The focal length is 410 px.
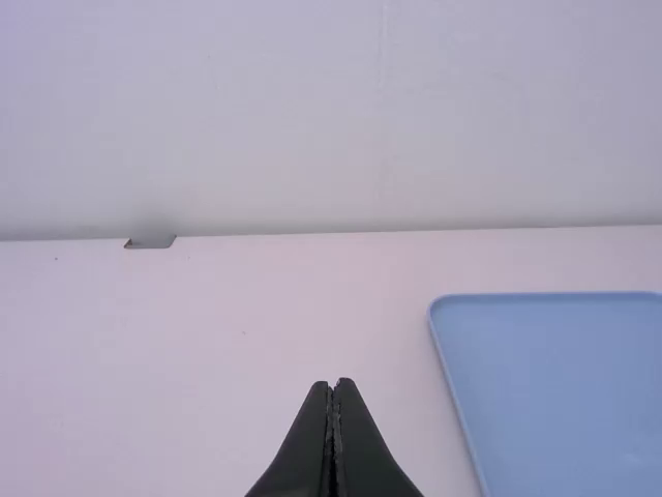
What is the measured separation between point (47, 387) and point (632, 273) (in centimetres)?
61.9

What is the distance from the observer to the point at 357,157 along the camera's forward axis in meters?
0.55

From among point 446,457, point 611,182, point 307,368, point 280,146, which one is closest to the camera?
point 446,457

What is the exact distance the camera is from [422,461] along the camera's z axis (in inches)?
11.09

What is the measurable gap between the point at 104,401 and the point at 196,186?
0.32 meters

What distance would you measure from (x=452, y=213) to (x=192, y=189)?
0.37m

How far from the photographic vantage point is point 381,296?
446mm

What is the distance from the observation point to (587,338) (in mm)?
380

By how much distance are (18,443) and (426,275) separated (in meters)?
0.41

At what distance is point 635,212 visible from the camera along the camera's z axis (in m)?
0.60

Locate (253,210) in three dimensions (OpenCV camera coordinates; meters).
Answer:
(-0.113, -0.061, 0.585)

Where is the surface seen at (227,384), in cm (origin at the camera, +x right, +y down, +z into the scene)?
(-9.0, 11.2, 34.5)

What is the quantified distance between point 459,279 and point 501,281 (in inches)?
1.84

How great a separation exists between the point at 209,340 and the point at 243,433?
0.11 m

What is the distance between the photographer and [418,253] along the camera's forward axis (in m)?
0.53

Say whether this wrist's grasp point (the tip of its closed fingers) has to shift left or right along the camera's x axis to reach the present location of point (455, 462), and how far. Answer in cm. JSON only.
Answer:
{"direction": "right", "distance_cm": 8.5}

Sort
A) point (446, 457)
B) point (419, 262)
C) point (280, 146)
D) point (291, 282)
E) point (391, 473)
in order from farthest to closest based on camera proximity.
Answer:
point (280, 146) > point (419, 262) > point (291, 282) > point (446, 457) > point (391, 473)

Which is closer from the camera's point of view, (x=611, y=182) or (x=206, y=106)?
(x=206, y=106)

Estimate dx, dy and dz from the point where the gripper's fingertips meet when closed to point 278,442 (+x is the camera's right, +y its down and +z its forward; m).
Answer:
(-0.040, 0.104, 0.202)

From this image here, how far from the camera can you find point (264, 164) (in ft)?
1.81

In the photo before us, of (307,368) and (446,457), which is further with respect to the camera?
(307,368)

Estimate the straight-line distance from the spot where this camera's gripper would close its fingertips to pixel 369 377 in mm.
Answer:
265

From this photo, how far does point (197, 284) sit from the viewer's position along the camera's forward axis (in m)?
0.47

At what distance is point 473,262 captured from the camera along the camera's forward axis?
50.3 cm

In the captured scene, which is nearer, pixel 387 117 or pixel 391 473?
pixel 391 473

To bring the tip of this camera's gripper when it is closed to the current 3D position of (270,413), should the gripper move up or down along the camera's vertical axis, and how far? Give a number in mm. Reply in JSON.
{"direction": "down", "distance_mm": 91}

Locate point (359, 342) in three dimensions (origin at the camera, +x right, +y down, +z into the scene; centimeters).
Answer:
(2.6, 8.4, 38.5)
